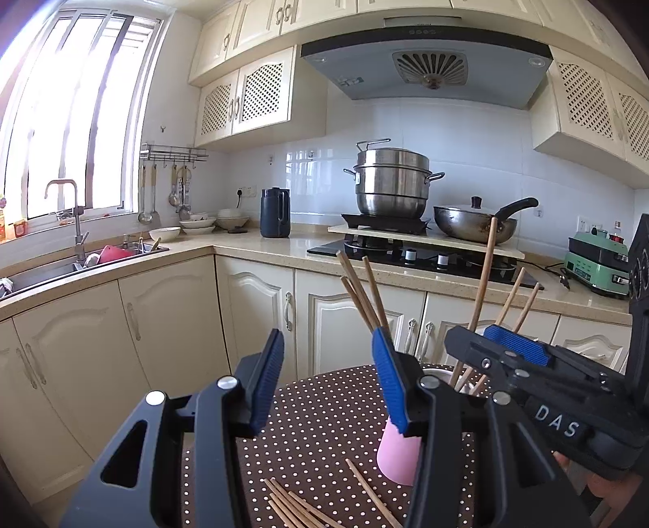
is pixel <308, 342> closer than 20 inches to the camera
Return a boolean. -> false
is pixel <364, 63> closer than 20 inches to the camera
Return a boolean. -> false
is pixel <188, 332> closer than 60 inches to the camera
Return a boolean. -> true
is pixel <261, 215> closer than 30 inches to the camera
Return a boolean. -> false
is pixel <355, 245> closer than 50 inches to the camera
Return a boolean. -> true
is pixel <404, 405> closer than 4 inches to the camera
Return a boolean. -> true
